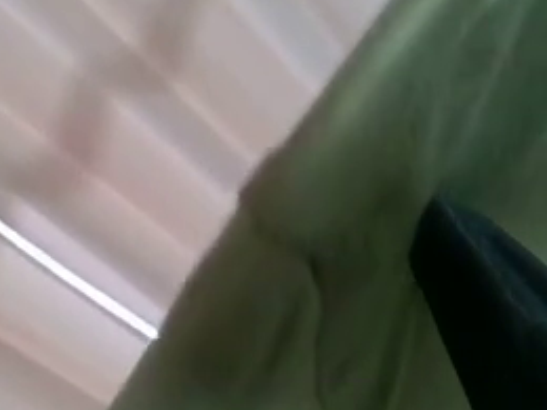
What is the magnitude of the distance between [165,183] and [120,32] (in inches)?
7.60

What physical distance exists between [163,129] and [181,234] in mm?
143

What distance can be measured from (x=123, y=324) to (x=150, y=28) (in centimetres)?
37.9

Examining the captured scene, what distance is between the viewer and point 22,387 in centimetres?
83.2

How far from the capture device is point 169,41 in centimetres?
81.3

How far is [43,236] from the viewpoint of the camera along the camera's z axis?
799 millimetres

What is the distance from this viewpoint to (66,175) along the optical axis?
0.791 metres

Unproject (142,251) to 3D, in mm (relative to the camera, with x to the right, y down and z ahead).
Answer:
(-170, 58, 875)

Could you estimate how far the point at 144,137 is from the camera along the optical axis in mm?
832

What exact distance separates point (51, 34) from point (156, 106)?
0.153m

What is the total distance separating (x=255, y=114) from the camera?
2.964ft

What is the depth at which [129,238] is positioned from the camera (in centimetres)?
85.9

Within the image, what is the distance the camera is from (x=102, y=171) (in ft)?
2.671

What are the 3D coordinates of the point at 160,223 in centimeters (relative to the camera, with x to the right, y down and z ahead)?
(-14.6, 2.3, 87.8)

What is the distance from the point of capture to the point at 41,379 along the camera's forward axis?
0.839 m

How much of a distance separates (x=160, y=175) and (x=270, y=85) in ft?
0.585

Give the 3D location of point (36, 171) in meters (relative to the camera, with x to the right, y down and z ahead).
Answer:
(-0.274, -0.041, 0.770)
